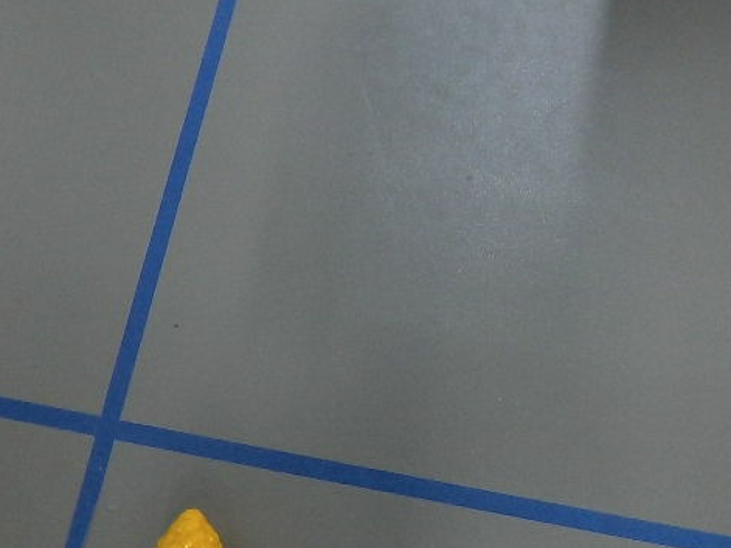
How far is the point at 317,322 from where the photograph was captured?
37.6 cm

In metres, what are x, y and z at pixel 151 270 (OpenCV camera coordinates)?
(-0.113, -0.001, 0.387)

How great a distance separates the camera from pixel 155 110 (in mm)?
409

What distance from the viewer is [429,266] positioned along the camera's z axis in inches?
14.91

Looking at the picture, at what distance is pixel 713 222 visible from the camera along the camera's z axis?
0.375 m

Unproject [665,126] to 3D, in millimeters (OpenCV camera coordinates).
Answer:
(165, -82, 389)

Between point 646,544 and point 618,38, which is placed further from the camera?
point 618,38

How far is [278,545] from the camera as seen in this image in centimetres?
35.1

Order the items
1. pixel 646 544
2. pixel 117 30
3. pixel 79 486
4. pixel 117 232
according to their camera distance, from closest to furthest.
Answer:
pixel 646 544 → pixel 79 486 → pixel 117 232 → pixel 117 30

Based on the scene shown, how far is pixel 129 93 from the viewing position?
0.412 metres

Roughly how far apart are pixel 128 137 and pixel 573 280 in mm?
255

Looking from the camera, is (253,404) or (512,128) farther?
(512,128)

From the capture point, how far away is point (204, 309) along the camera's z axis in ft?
1.250

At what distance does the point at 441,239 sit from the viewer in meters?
0.382

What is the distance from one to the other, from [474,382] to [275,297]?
11.3cm

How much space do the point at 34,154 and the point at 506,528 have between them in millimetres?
321

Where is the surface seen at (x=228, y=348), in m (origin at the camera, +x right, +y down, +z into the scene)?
(-0.071, 0.039, 0.375)

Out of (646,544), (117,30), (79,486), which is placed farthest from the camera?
(117,30)

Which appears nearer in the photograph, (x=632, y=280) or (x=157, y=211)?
(x=632, y=280)

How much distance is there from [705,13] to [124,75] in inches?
13.08

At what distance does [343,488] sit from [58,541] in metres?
0.143

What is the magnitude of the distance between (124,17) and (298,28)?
100mm

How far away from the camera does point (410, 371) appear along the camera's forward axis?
36.7 cm
